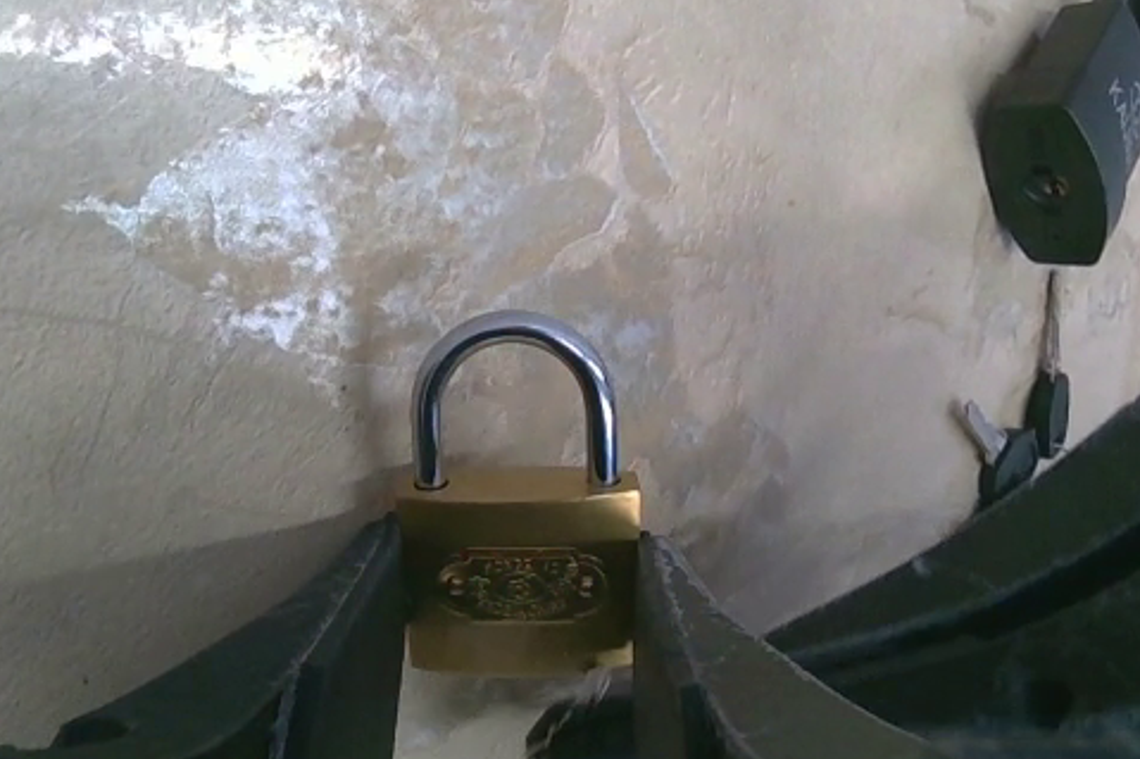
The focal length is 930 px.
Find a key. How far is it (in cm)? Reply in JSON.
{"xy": [1048, 400], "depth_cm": 30.5}
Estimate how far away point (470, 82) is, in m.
0.144
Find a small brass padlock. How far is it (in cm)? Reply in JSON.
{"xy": [520, 555], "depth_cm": 14.0}
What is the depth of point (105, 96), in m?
0.111
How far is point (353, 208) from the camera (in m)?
0.135
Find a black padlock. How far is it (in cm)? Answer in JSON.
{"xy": [1065, 127], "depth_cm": 23.0}
